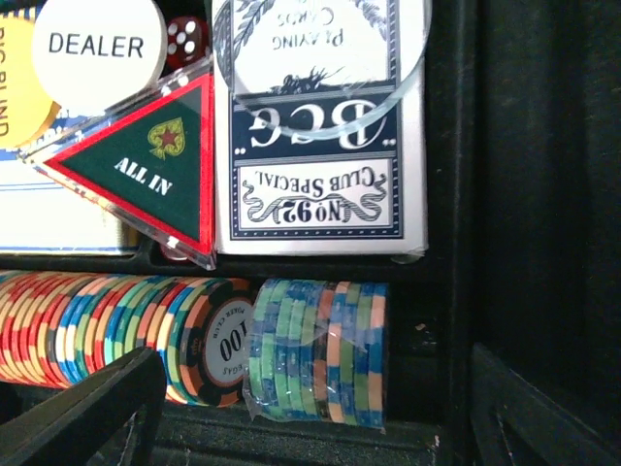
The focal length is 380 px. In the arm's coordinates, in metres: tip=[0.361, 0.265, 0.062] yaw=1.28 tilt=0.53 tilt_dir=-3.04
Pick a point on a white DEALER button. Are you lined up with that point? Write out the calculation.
White DEALER button: pixel (98, 49)
Going straight down, the gripper lands at: (317, 366)
Gap right in the picture ≈ -0.075 m
Gap up in the picture ≈ 0.097 m
Picture right, in the arm's axes = (cos(yaw), sin(yaw)) = (cos(1.28), sin(1.28)) = (0.287, 0.958)
Picture up, in the arm's axes = (-sin(yaw), cos(yaw)) = (-0.958, 0.287)
Move = gap right × picture right + gap up × picture up = -0.075 × (0.287, 0.958) + 0.097 × (-0.958, 0.287) = (-0.114, -0.044) m
Goal = tip + move = (0.361, 0.265) + (-0.114, -0.044) = (0.247, 0.221) m
Length of the move = √((-0.114)² + (-0.044)²) = 0.122 m
Lined up (within 0.02 m)? 0.122 ≥ 0.02, so no
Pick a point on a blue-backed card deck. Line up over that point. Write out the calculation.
Blue-backed card deck: pixel (345, 194)
Going straight down, the gripper lands at: (317, 366)
Gap right in the picture ≈ 0.006 m
Gap up in the picture ≈ 0.047 m
Picture right, in the arm's axes = (cos(yaw), sin(yaw)) = (cos(1.28), sin(1.28)) = (0.287, 0.958)
Picture up, in the arm's axes = (-sin(yaw), cos(yaw)) = (-0.958, 0.287)
Move = gap right × picture right + gap up × picture up = 0.006 × (0.287, 0.958) + 0.047 × (-0.958, 0.287) = (-0.043, 0.019) m
Goal = tip + move = (0.361, 0.265) + (-0.043, 0.019) = (0.318, 0.284) m
Length of the move = √((-0.043)² + 0.019²) = 0.047 m
Already lined up (within 0.02 m)? 0.047 ≥ 0.02, so no
